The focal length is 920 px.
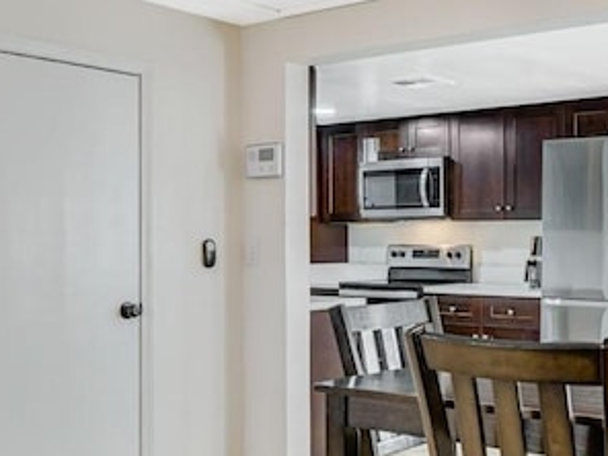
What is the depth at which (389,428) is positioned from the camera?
204cm

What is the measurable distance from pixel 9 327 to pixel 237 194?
47.8 inches

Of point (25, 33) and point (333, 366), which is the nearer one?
point (25, 33)

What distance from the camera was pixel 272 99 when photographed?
423 centimetres

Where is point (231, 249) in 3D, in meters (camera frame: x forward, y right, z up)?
(4.32, -0.32, -0.10)

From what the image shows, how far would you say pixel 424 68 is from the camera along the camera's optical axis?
5091 mm

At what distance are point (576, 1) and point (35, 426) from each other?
2520mm

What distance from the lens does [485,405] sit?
187 cm

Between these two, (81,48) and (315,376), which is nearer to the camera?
(81,48)

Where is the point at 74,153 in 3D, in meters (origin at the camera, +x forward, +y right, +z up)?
(3.76, -0.87, 0.29)

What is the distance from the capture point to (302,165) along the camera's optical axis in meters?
4.24

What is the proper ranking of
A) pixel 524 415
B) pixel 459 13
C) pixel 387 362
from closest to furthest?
pixel 524 415 → pixel 387 362 → pixel 459 13

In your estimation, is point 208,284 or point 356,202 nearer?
point 208,284

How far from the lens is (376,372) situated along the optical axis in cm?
240

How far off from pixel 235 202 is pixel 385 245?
351 centimetres

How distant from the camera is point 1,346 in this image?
3.53 meters

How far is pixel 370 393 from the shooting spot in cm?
203

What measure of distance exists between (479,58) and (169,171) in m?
1.76

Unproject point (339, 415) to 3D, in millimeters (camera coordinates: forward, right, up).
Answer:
(2130, 84, -432)

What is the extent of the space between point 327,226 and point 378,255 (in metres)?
0.49

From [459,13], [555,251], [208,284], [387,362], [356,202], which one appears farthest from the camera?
[356,202]

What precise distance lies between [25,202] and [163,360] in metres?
0.89

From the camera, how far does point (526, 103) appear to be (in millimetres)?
6266
